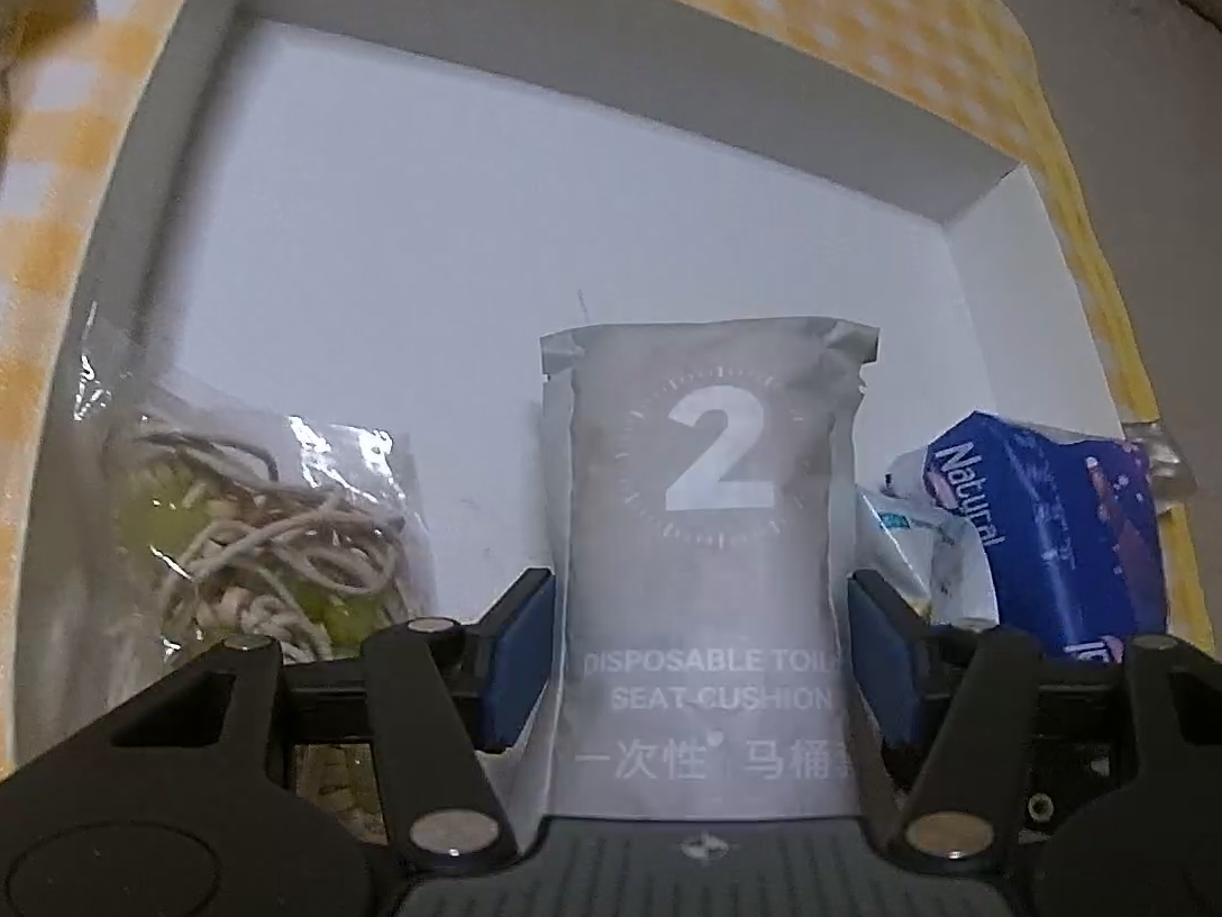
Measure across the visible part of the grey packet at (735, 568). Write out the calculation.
Physical span: about 5.3 cm
Opposite edges: (557, 569), (848, 568)
Span in the image = sqrt((848 - 557)^2 + (569 - 568)^2) = 291 px
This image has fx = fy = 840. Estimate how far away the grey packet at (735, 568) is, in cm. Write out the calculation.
Distance from the camera = focal length * physical span / span in the image = 840 * 5.3 / 291 = 15.3 cm
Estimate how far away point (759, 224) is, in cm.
30.2
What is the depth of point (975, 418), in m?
0.232
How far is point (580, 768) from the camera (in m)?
0.126
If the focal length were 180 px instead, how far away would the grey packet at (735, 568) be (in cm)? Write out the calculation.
Distance from the camera = focal length * physical span / span in the image = 180 * 5.3 / 291 = 3.3 cm
